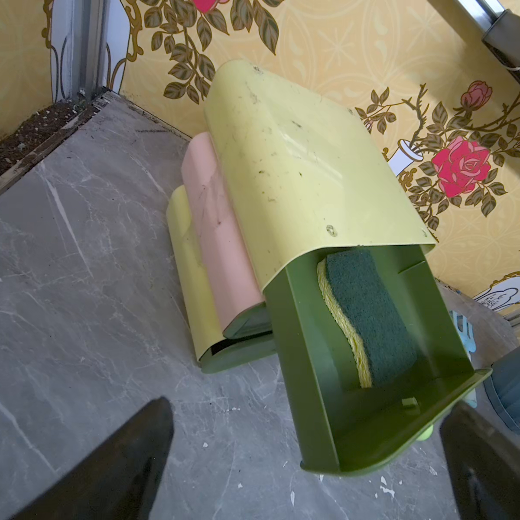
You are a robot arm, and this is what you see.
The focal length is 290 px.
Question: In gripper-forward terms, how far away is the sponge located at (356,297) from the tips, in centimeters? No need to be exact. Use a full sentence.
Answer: The remaining forward travel before the fingers are even with the sponge located at (356,297) is 15 cm.

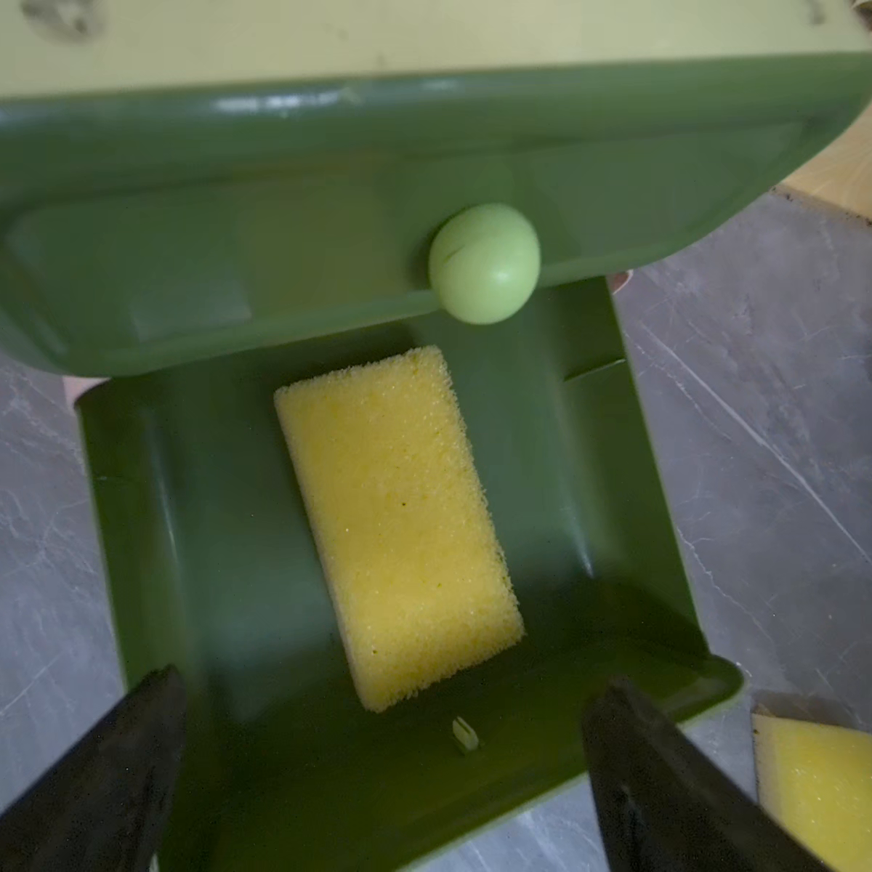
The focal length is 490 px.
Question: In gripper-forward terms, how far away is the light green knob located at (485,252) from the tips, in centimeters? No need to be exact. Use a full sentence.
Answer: The remaining forward travel before the fingers are even with the light green knob located at (485,252) is 4 cm.

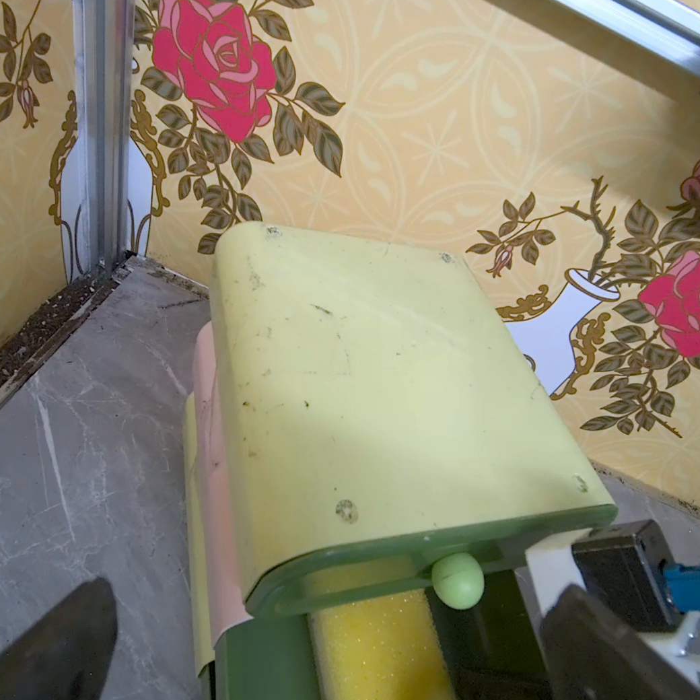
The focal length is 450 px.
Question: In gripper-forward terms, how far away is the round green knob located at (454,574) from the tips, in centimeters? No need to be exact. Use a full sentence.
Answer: The remaining forward travel before the fingers are even with the round green knob located at (454,574) is 8 cm.

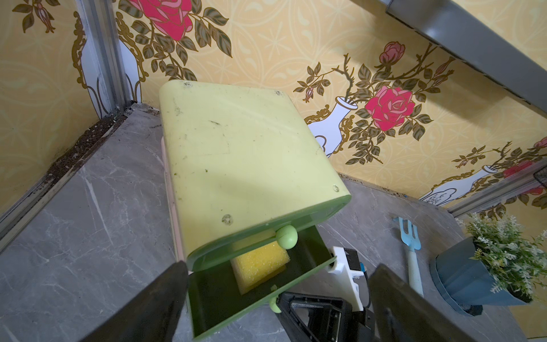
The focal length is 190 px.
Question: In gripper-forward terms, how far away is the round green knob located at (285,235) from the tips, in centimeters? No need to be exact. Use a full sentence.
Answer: The remaining forward travel before the fingers are even with the round green knob located at (285,235) is 9 cm.

